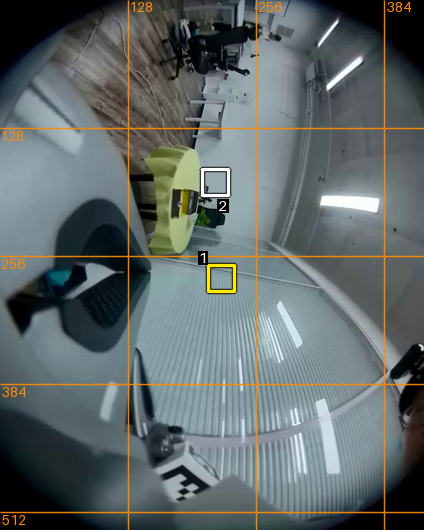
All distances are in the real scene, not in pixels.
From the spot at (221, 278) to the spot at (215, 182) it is 112.9 inches.
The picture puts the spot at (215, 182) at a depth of 111.4 inches.
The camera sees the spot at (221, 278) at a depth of 41.3 inches.
